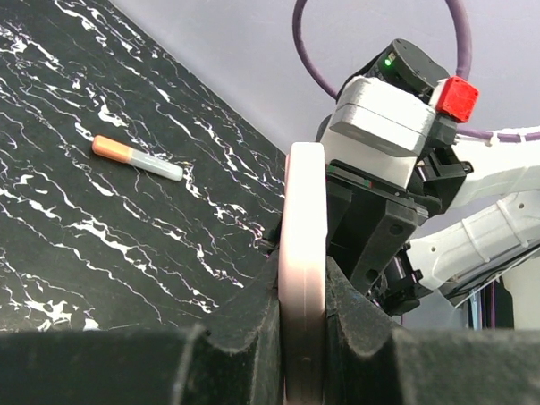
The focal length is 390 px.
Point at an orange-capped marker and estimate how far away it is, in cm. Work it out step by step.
Location: (137, 157)
Edge pixels: (92, 142), (182, 173)
Apparent size = sqrt((182 - 92)^2 + (173 - 142)^2) = 95 px
Physical size: about 11.8 cm
Distance from the camera = focal length * physical size / apparent size = 390 * 11.8 / 95 = 48.4 cm
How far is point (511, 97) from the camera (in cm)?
66.7
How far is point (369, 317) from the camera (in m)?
0.084
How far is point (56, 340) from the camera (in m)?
0.034
